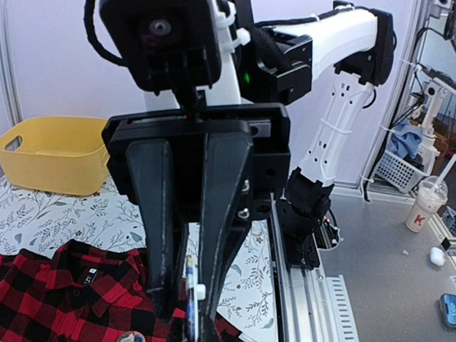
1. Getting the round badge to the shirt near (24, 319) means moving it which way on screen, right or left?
left
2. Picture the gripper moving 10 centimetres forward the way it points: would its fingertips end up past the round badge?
no
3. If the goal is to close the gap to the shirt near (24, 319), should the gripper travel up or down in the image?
down
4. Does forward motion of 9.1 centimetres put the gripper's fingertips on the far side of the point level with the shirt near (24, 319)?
no
